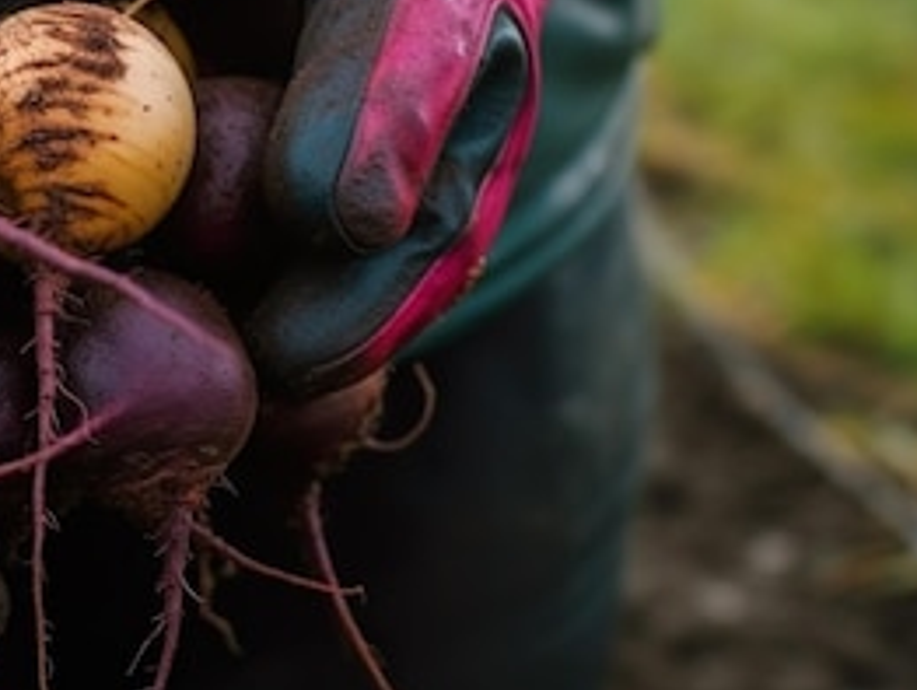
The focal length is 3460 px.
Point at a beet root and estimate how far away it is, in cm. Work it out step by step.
Location: (225, 190)
Endpoints: (215, 288), (239, 78)
Size in pixels = √((239 − 215)² + (288 − 78)²) = 211 px
True size ≈ 5.2 cm
Distance from the camera = focal length × true size ÷ size in pixels = 3460 × 5.2 ÷ 211 = 85.3 cm
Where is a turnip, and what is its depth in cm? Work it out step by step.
Location: (78, 120)
Endpoints: (5, 19), (148, 229)
Size in pixels = √((148 − 5)² + (229 − 19)²) = 254 px
True size ≈ 6.2 cm
Distance from the camera = focal length × true size ÷ size in pixels = 3460 × 6.2 ÷ 254 = 84.5 cm
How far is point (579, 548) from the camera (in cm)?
114.1
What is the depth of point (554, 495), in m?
1.118
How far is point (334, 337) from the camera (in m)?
0.826
